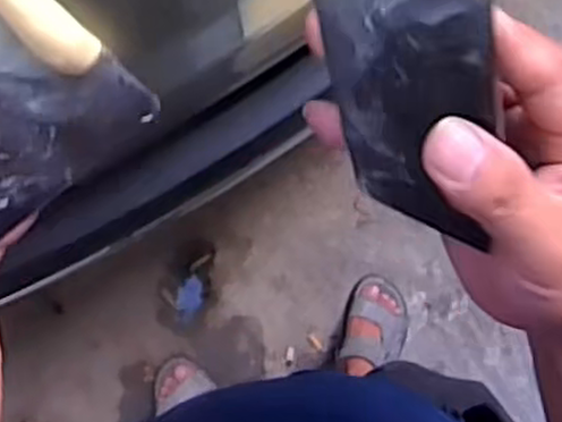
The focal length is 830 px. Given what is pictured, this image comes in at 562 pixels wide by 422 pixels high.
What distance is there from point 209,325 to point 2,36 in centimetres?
120.4

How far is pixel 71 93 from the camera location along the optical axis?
216 millimetres

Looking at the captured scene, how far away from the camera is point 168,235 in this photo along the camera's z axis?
4.482ft

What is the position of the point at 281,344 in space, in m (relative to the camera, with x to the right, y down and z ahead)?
(0.001, 0.226, 1.389)

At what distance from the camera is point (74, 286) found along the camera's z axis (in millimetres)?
1415

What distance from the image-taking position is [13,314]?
1396 mm

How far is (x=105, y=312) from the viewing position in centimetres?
141.3

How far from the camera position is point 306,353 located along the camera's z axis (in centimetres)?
138.9

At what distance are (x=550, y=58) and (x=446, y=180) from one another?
47 millimetres

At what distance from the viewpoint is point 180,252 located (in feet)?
4.471

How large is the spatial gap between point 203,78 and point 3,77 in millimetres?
391

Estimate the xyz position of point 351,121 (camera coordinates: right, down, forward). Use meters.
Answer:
(0.027, -0.033, 0.317)

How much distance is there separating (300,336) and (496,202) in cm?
115.5

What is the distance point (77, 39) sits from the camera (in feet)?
0.668

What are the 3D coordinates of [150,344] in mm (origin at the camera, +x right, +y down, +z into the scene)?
(-218, 224, 1392)

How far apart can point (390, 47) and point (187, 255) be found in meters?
1.117

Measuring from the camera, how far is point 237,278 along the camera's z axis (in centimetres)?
138.8
